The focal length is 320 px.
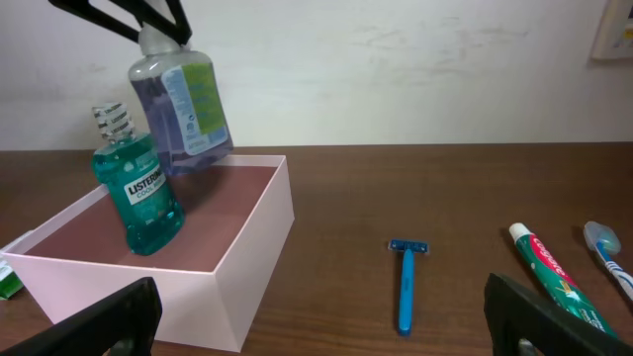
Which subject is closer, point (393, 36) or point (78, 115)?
point (393, 36)

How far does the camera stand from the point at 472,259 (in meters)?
0.336

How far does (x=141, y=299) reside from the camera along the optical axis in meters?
0.088

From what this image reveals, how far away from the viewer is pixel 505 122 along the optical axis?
1.833 ft

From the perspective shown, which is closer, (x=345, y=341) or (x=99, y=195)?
(x=345, y=341)

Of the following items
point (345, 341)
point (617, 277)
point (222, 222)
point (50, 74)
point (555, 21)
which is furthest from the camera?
point (50, 74)

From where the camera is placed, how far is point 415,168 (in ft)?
1.716

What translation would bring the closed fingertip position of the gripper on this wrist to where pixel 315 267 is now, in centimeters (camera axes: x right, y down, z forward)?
(0.2, 6.3, 25.1)

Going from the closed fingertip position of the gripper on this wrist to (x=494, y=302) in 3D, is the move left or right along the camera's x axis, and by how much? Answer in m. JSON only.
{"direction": "right", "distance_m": 0.048}

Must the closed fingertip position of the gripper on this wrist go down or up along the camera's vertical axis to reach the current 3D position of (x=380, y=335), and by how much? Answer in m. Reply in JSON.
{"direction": "down", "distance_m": 0.099}

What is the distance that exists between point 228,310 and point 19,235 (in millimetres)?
405

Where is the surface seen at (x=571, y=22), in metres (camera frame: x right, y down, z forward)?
(0.380, -0.228, 0.469)

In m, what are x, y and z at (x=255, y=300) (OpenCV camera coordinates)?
(-0.054, 0.114, 0.296)

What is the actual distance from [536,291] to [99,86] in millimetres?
794

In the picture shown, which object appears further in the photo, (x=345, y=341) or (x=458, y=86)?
(x=458, y=86)

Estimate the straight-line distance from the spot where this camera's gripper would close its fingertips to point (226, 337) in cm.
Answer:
19.7

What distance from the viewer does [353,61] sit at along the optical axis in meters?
0.550

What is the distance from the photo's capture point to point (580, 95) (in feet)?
1.699

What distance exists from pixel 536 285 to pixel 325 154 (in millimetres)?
380

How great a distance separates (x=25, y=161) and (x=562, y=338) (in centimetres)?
93.5

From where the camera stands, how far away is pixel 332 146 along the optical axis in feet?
2.062

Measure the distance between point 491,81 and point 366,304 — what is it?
0.437 m

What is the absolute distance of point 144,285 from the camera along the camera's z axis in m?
0.090

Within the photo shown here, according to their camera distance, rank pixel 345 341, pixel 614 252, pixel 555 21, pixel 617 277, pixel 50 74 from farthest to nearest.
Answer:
pixel 50 74, pixel 555 21, pixel 614 252, pixel 617 277, pixel 345 341

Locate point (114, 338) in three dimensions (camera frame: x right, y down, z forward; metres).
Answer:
(-0.049, 0.039, 0.077)

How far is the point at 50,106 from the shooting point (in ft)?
2.277

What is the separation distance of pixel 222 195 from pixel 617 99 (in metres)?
0.634
